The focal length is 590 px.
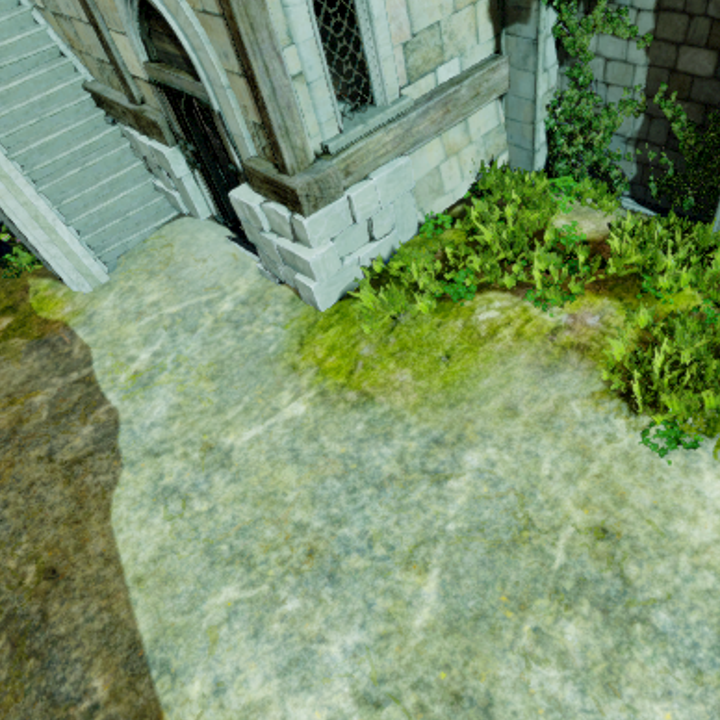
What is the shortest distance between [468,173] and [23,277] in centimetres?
803

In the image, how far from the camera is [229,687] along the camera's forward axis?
5454 mm

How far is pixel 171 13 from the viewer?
7718 mm

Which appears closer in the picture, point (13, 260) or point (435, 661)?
point (435, 661)

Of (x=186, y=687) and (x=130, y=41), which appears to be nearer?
(x=186, y=687)

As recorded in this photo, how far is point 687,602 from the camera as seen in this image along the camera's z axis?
4.81 metres

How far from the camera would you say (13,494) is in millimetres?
7795

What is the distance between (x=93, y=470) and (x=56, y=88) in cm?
752

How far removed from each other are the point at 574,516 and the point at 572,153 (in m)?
6.10

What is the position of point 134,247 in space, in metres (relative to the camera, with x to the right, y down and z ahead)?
(-3.91, -1.93, 11.28)

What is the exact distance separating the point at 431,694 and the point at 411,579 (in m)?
1.08

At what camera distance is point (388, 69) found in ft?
26.4

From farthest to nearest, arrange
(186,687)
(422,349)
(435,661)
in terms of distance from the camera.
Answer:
(422,349), (186,687), (435,661)

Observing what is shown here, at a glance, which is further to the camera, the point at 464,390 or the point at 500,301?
the point at 500,301

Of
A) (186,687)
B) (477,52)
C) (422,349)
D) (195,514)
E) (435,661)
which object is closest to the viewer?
(435,661)

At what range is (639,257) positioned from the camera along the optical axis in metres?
7.12

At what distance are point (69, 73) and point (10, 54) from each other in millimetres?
938

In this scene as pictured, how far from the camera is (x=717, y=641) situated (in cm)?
453

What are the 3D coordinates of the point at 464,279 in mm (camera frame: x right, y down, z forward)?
(1460, -1064, 8042)

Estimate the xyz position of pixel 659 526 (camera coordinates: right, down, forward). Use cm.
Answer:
(289, 160, 531)

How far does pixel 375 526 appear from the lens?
20.4 feet

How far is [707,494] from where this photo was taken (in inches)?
209

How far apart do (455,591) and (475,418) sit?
2.09m
